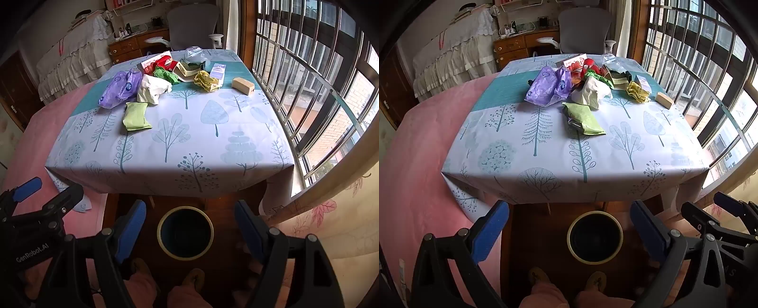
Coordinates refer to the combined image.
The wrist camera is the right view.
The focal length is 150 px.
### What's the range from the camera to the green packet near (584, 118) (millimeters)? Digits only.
266

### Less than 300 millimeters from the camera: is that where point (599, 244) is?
No.

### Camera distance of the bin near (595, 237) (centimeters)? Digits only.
69

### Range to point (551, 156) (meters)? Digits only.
0.26

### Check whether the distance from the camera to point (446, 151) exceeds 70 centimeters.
No.

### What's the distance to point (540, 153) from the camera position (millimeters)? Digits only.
266

